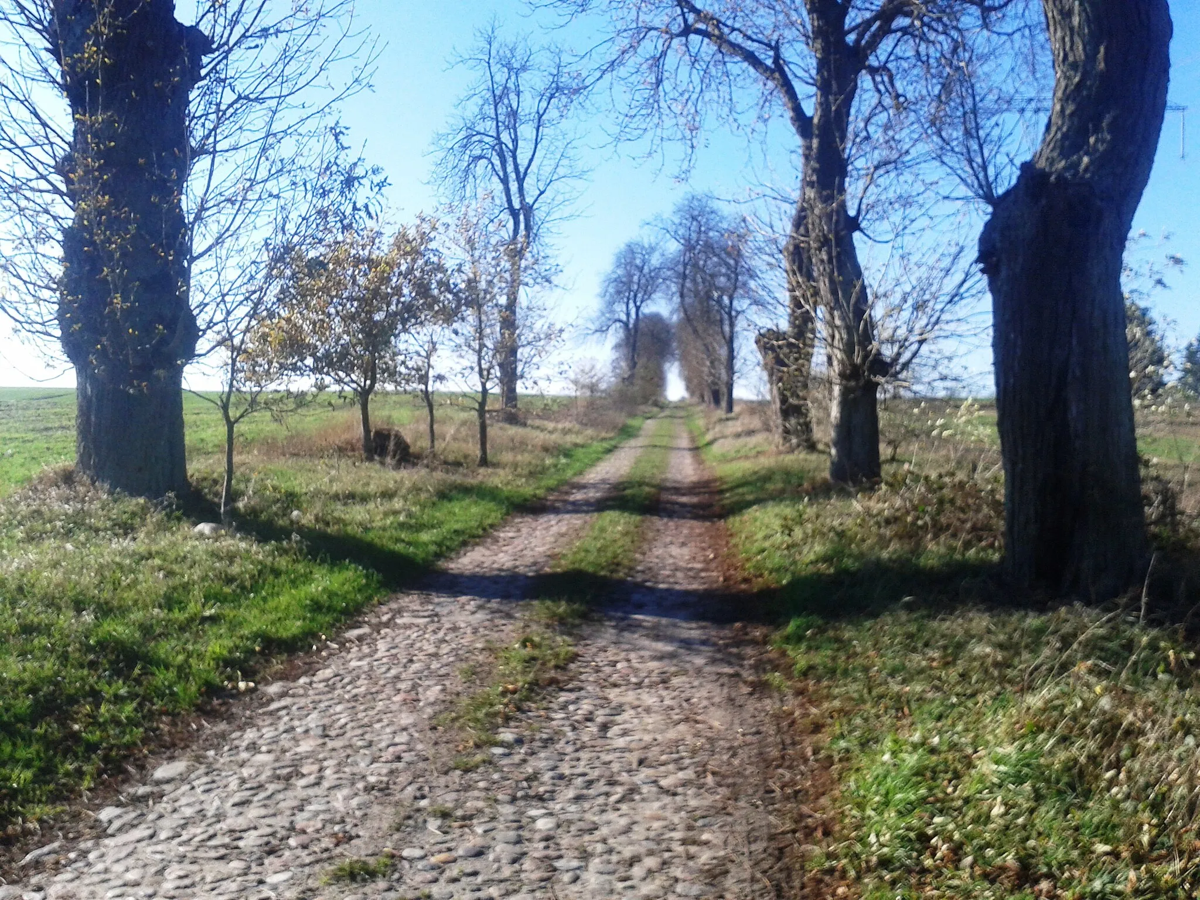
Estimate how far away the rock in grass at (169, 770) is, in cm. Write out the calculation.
Edges: (150, 778), (191, 763)
True size ≈ 25.8 cm
Size in the image = √((191 - 150)² + (778 - 763)²) = 44 px
Focal length ≈ 910 px
Depth = focal length × true size / size in the image = 910 × 25.8 / 44 = 533.6 cm
